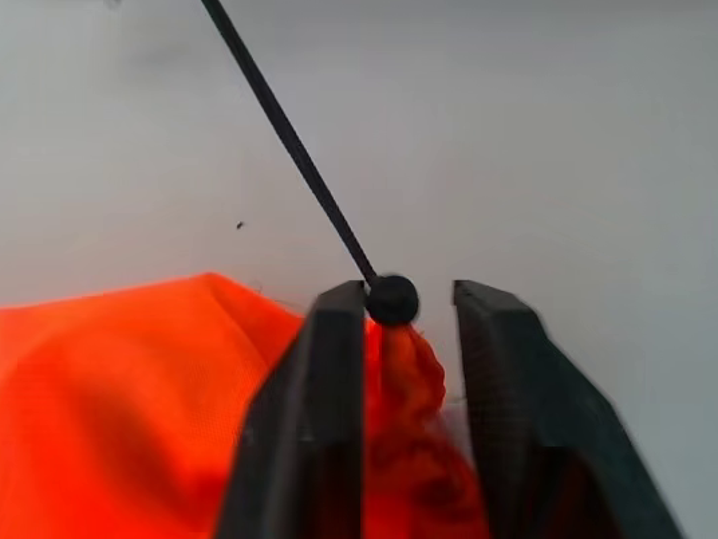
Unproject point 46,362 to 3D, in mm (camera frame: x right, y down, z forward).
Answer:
(-67, 20, 113)

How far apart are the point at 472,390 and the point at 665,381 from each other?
2.32 inches

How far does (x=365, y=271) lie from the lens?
13.2 cm

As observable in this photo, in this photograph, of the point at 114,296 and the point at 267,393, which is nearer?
the point at 267,393

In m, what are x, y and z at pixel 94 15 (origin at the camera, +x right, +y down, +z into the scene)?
(-0.100, -0.096, 0.195)

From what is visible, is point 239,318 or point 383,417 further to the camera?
point 239,318

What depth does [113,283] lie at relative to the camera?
0.447 ft

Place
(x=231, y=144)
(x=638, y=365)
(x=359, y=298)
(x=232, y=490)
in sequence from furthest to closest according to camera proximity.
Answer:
(x=231, y=144), (x=638, y=365), (x=359, y=298), (x=232, y=490)

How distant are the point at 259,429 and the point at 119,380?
0.058 m

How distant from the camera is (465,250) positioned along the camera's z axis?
135mm

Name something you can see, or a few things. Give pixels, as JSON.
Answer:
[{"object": "black cord bead", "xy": [390, 301]}]

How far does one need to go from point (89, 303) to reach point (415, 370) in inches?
3.28

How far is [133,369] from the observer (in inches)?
4.49

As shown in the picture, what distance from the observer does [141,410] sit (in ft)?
0.354

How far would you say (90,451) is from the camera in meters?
0.103

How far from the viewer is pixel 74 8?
19.8 centimetres

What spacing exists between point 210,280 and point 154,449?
0.044m

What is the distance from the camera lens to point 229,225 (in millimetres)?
145
